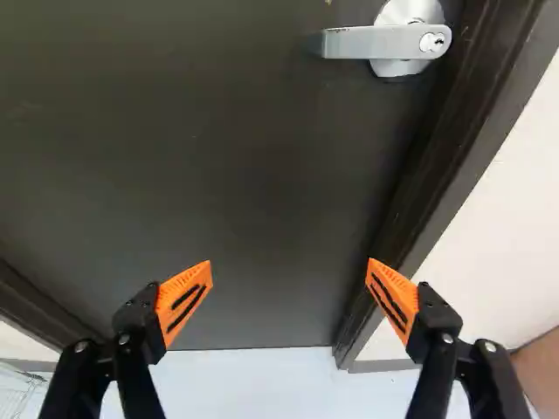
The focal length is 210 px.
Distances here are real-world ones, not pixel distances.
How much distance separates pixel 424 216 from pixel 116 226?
0.585 m

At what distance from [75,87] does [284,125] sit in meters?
0.287

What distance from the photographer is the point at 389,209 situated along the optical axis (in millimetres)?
411

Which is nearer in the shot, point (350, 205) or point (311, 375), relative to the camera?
point (350, 205)

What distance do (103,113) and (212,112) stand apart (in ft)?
0.520

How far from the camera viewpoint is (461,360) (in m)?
0.101

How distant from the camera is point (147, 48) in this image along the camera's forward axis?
0.815ft

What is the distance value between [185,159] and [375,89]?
30.2cm

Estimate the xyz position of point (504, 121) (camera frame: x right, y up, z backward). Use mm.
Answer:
(236, 106, -219)

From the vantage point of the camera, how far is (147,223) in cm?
43.3

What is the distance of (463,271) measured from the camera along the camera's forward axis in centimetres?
48.5

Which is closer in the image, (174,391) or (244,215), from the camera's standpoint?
(244,215)

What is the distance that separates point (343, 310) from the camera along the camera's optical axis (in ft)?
2.272

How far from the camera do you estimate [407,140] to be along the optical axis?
1.075ft

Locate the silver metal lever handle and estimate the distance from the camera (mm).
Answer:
(357,42), 193 mm

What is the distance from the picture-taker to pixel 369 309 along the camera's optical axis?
0.539 m

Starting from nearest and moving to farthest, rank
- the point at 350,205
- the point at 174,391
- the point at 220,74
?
the point at 220,74
the point at 350,205
the point at 174,391

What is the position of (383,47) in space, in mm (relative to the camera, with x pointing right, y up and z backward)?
(91, 162, -194)
